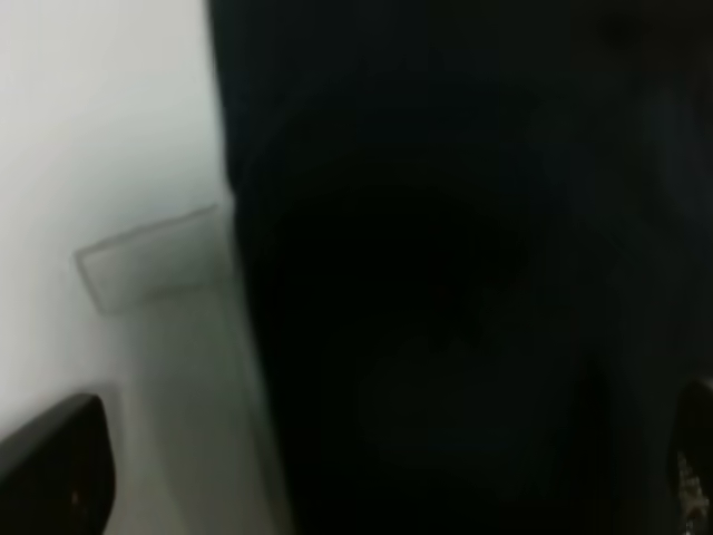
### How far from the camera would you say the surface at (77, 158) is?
0.109 m

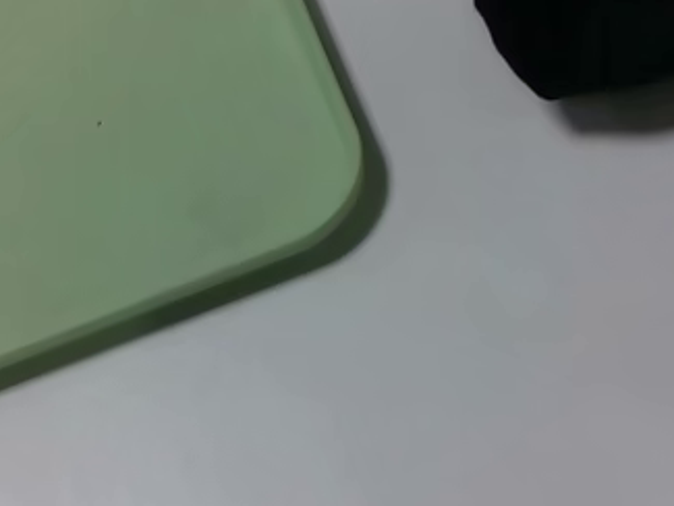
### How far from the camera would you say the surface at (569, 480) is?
0.350 m

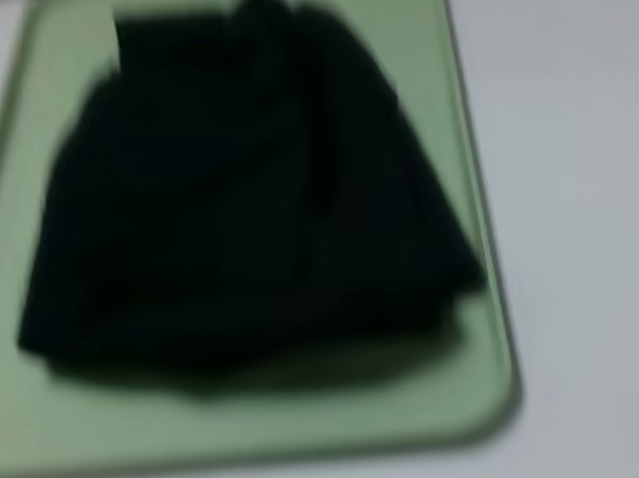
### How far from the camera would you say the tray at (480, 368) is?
0.424 m

